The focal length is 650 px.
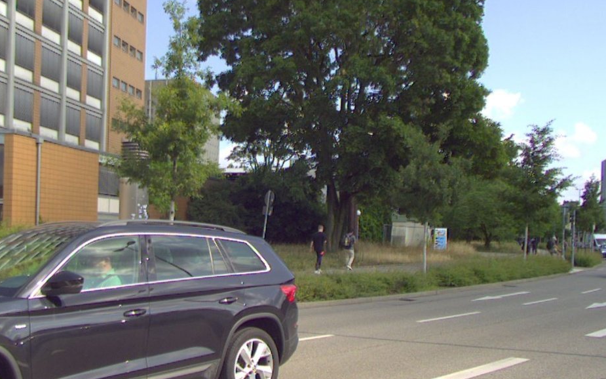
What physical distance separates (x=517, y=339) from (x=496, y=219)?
58.1 metres

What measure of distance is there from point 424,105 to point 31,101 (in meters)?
28.3

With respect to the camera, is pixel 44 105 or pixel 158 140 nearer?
pixel 158 140

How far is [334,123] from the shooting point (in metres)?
32.2

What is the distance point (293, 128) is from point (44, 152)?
12280mm

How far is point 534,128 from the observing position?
108 feet

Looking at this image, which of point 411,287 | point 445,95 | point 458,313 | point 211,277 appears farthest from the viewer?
point 445,95

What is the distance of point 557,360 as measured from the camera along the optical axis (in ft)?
29.6

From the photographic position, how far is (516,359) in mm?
9019

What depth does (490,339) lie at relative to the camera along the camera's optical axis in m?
10.9

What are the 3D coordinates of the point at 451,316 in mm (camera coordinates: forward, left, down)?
(14226, -3047, 2585)

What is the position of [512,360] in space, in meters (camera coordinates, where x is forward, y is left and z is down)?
(8.90, -2.68, 2.15)

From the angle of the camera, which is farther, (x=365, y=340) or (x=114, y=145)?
(x=114, y=145)

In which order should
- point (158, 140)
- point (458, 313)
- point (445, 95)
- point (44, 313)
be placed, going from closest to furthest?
point (44, 313)
point (158, 140)
point (458, 313)
point (445, 95)

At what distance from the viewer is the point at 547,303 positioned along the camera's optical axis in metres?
17.9

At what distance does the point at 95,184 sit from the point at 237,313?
25.8 m

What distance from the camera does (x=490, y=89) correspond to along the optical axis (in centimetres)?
3423

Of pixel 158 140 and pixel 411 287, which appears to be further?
pixel 411 287

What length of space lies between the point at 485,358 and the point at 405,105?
89.9 ft

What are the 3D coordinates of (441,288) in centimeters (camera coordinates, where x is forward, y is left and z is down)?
(2121, -424, 303)

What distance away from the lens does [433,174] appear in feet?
74.1

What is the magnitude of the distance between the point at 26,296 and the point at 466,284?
68.2ft

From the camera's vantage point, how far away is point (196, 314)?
17.8 ft
